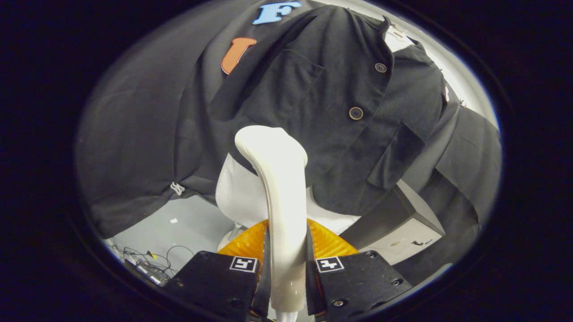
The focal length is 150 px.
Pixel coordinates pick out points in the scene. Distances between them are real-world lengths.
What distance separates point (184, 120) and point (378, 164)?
99.0 cm

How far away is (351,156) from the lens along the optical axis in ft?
0.758

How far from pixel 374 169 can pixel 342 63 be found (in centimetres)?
21.9

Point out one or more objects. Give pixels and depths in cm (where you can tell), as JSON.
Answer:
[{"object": "light grey floor", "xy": [188, 223], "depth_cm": 89.0}, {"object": "pale box-shaped stand", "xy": [409, 223]}, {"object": "patch pocket", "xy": [396, 156], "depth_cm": 22.5}, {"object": "white mannequin torso", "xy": [239, 190], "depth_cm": 26.2}, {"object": "small square marker", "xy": [329, 264], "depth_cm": 6.1}, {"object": "garment steamer", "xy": [279, 192], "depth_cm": 11.9}]

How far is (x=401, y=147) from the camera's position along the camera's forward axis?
0.703ft

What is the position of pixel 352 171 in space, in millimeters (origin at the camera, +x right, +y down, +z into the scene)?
(111, 10, 243)

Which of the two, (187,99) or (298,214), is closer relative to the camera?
(298,214)

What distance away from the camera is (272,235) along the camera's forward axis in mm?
107

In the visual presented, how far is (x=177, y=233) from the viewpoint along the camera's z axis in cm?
75.5

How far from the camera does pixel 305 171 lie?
22.9cm

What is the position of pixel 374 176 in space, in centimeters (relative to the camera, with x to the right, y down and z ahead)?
(15.8, 2.2, 24.4)

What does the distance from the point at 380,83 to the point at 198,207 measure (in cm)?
145.5

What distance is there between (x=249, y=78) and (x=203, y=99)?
63.2 cm

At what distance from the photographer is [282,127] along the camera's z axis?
20.7 cm

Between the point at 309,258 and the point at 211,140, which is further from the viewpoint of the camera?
the point at 211,140

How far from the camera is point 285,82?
0.599 ft

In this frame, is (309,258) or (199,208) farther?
(199,208)

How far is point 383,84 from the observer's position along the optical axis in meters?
0.169
